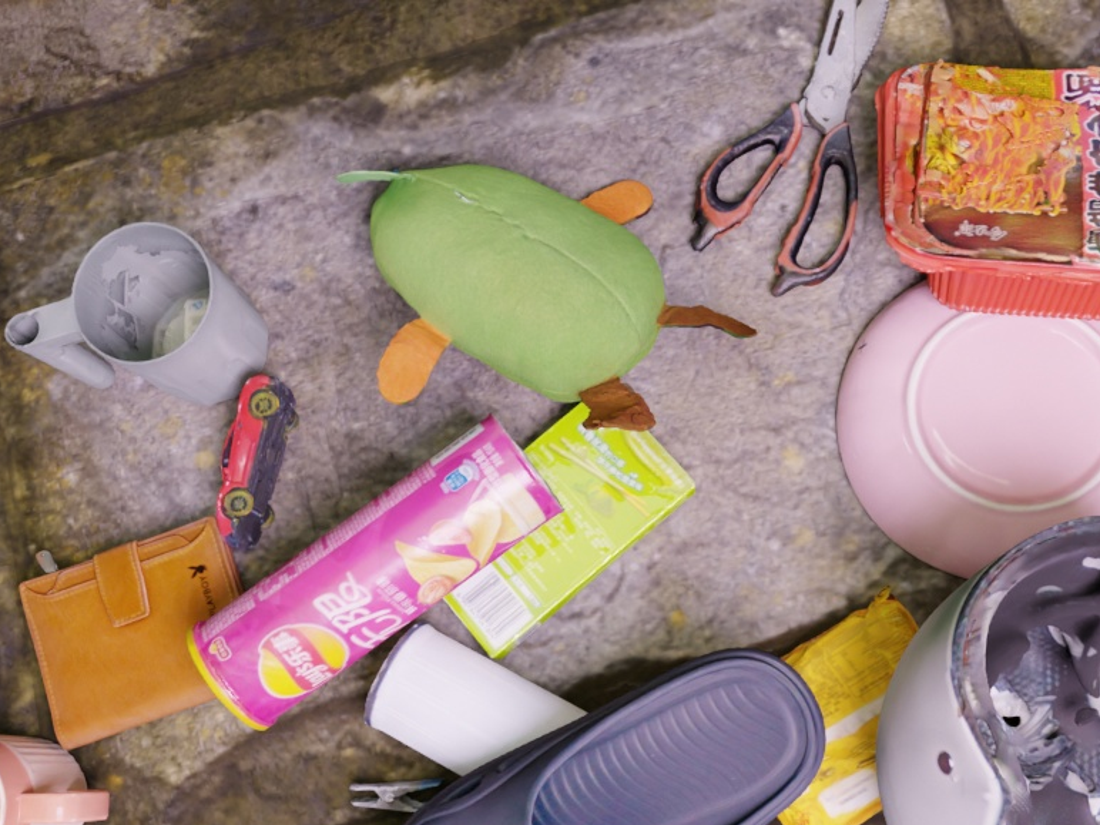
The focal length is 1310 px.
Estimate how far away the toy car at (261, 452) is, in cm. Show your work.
Opposite edges: (274, 376), (230, 549)
Physical size parallel to the image plane ≈ 10.7 cm
Apparent size = √((274 − 230)² + (549 − 376)²) = 179 px
Distance = focal length × physical size / apparent size = 1310 × 10.7 / 179 = 78.3 cm
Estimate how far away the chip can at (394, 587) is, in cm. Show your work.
Opposite edges: (213, 690), (530, 463)
Physical size parallel to the image plane ≈ 21.7 cm
Apparent size = √((530 − 213)² + (690 − 463)²) = 390 px
Distance = focal length × physical size / apparent size = 1310 × 21.7 / 390 = 72.9 cm
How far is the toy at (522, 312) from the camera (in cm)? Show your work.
Opposite edges: (340, 177), (754, 333)
Physical size parallel to the image plane ≈ 25.7 cm
Apparent size = √((754 − 340)² + (333 − 177)²) = 442 px
Distance = focal length × physical size / apparent size = 1310 × 25.7 / 442 = 76.2 cm
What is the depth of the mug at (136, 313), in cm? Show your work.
Opposite edges: (94, 243), (234, 398)
Physical size parallel to the image plane ≈ 12.4 cm
Apparent size = √((234 − 94)² + (398 − 243)²) = 209 px
Distance = focal length × physical size / apparent size = 1310 × 12.4 / 209 = 77.7 cm
